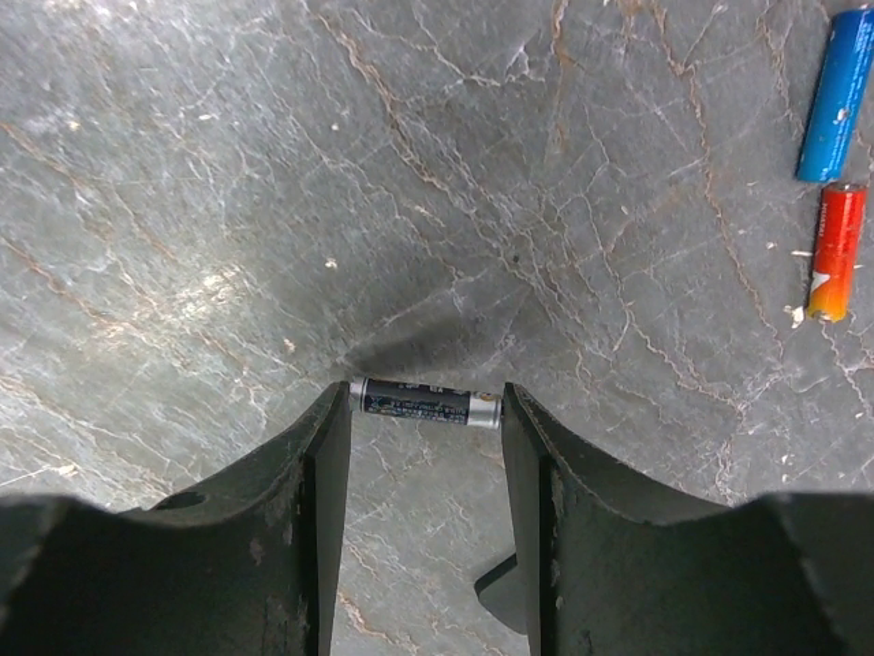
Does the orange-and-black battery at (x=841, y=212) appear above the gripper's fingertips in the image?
yes

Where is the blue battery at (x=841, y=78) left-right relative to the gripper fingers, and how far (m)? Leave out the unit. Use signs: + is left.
-0.11

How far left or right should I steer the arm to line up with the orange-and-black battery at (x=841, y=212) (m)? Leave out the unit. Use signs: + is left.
-0.12

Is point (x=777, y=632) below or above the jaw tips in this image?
below

